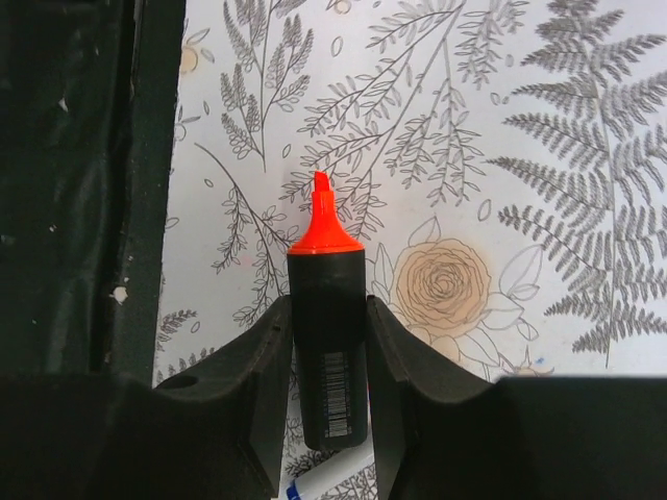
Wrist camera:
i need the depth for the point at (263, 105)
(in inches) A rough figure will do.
6 in.

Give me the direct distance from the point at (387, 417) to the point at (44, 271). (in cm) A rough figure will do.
16 cm.

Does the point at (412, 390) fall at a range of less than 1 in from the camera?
No.

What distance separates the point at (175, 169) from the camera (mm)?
163 mm.

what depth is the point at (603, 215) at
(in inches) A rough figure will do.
7 in.

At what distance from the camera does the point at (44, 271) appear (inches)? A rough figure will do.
6 in.

